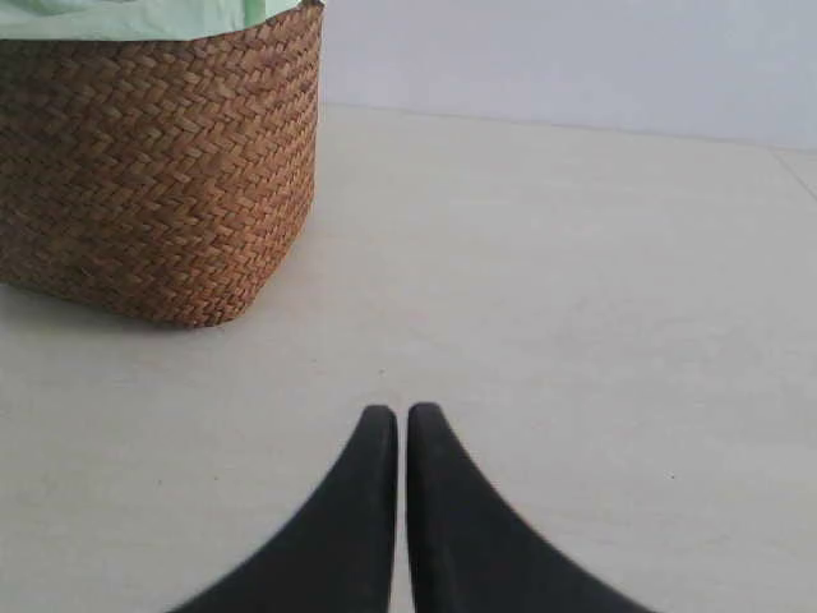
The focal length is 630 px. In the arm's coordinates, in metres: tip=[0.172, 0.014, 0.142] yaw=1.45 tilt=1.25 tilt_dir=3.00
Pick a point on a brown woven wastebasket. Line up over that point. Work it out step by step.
Brown woven wastebasket: at (153, 166)
Where the gripper would land: below the picture
Gap right in the picture ≈ -0.112 m
Gap up in the picture ≈ 0.189 m
Picture right, in the arm's axes = (cos(yaw), sin(yaw)) = (cos(1.45), sin(1.45)) = (0.121, 0.993)
Picture up, in the arm's axes = (-sin(yaw), cos(yaw)) = (-0.993, 0.121)
Move = gap right · picture right + gap up · picture up = -0.112 · (0.121, 0.993) + 0.189 · (-0.993, 0.121) = (-0.201, -0.088) m
Goal = tip + move = (0.172, 0.014) + (-0.201, -0.088) = (-0.029, -0.074) m
Length of the move = √((-0.201)² + (-0.088)²) = 0.219 m
Already lined up (within 0.02 m)? 0.219 ≥ 0.02, so no
